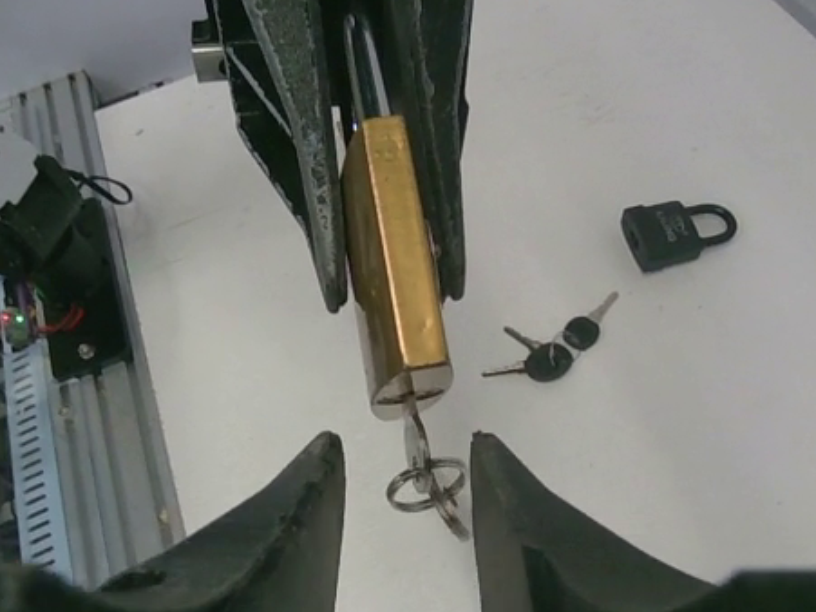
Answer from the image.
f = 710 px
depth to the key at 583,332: 0.557 m
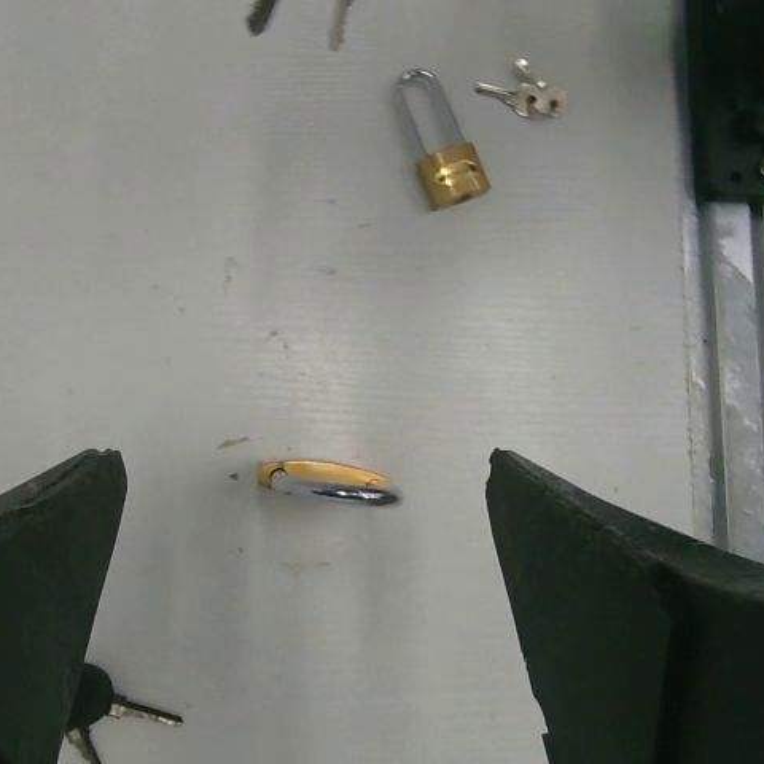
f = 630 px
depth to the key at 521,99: 0.325 m
